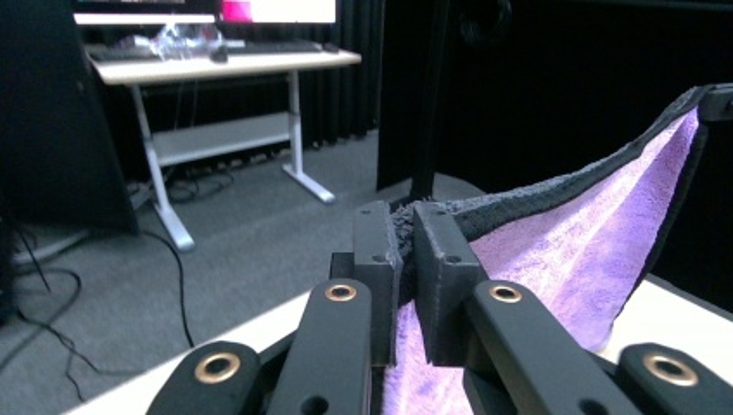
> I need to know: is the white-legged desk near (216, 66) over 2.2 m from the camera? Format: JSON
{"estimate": false}
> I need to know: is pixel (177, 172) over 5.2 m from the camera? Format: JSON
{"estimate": false}
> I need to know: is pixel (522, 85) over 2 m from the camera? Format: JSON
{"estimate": false}
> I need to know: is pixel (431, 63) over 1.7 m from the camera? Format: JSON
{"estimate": false}
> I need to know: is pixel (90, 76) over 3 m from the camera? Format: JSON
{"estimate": false}
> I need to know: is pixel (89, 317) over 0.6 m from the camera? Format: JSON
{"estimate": true}
